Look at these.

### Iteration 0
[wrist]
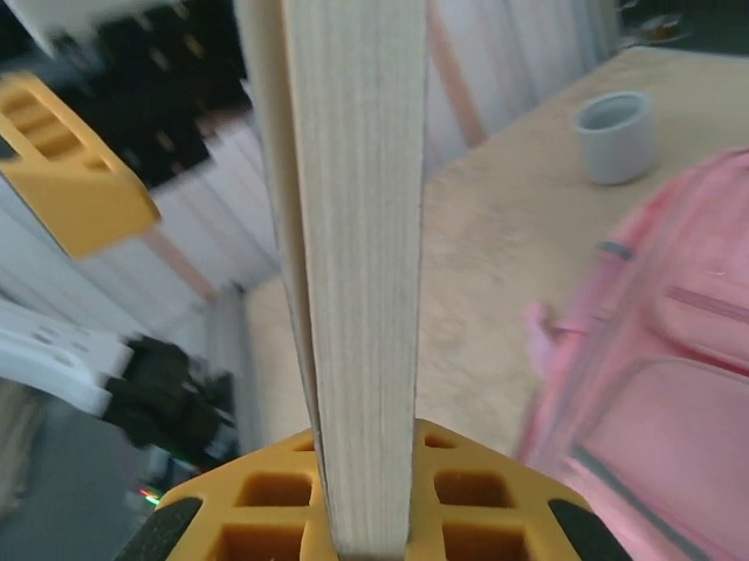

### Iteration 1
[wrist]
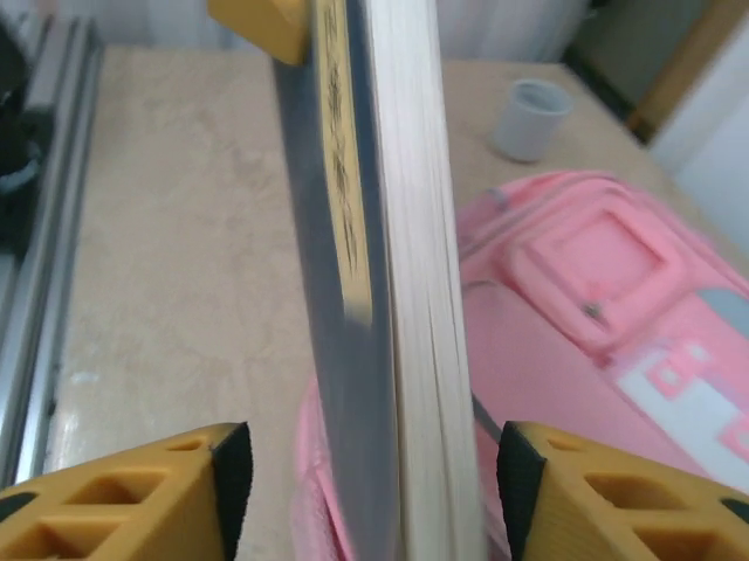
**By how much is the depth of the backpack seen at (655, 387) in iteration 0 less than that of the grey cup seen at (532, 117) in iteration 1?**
23.8 cm

